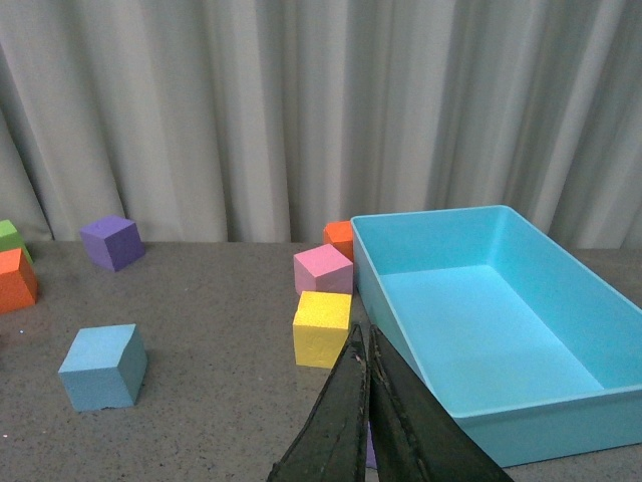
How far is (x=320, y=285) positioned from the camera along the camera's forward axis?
508 mm

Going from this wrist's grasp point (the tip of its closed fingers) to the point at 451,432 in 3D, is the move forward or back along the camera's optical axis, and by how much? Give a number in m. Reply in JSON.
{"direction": "back", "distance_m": 0.035}

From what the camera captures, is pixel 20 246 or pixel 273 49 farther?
pixel 20 246

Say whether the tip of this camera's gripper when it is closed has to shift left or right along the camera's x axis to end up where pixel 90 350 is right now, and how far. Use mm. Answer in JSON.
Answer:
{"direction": "left", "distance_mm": 236}

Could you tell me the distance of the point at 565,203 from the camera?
2.200 ft

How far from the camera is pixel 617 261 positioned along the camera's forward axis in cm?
63.7

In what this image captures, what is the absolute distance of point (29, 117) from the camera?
1.890 feet

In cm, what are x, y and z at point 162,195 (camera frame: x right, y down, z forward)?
(-26.2, -8.3, 65.4)

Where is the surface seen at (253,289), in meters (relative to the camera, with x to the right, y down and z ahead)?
(-0.099, 0.063, 0.578)

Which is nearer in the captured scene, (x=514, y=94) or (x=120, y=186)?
(x=514, y=94)

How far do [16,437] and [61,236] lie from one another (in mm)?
424

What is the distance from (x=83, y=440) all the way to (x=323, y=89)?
52.9 centimetres

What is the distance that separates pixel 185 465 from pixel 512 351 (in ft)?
1.217

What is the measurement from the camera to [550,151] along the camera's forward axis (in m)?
0.611

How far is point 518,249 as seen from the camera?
0.555m

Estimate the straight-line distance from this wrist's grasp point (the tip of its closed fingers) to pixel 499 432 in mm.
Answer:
270

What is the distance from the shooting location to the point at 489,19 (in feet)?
1.807

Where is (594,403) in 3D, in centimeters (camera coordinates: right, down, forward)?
(20.8, 12.0, 30.2)

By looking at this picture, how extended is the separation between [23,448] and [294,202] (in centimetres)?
48.6

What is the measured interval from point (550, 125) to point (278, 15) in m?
0.434

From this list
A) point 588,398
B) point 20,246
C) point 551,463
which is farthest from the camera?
point 20,246

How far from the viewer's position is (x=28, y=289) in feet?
1.779

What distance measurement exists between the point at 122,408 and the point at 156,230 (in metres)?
0.360

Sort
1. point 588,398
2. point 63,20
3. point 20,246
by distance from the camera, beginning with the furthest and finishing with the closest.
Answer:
point 20,246, point 63,20, point 588,398

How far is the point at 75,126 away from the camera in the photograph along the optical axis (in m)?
0.590

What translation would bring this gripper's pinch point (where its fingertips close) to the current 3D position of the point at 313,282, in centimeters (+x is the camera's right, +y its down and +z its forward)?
(-1.8, 2.4, 40.6)

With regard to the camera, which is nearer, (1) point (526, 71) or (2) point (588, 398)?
(2) point (588, 398)
